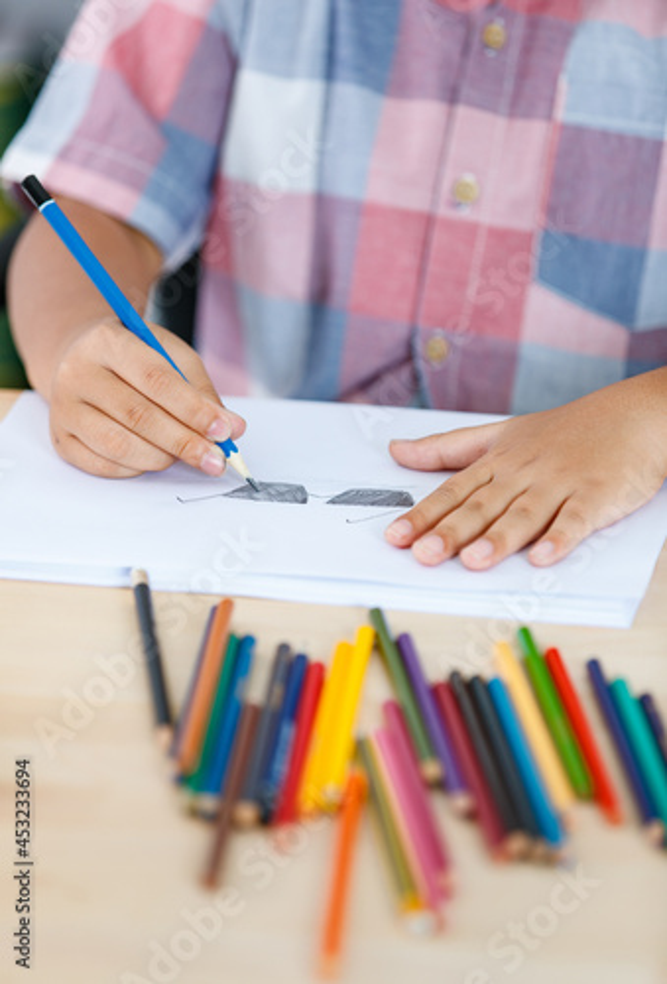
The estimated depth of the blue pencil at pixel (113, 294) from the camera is 79.5 cm.
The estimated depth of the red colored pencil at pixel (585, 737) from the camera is 60.5 cm.
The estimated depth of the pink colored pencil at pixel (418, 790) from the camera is 57.6 cm.
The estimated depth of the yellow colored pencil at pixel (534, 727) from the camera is 60.7 cm.
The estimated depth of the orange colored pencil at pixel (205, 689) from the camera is 62.2 cm.
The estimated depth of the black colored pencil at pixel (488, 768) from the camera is 58.3 cm.
